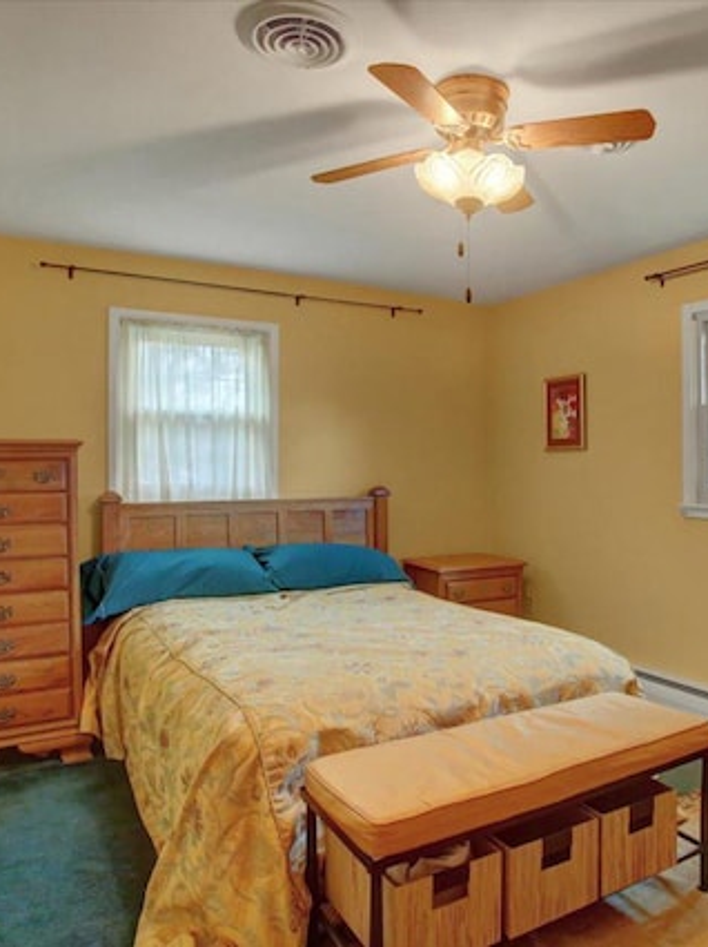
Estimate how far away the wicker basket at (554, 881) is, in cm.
184.7
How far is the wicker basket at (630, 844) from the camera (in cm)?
202.3
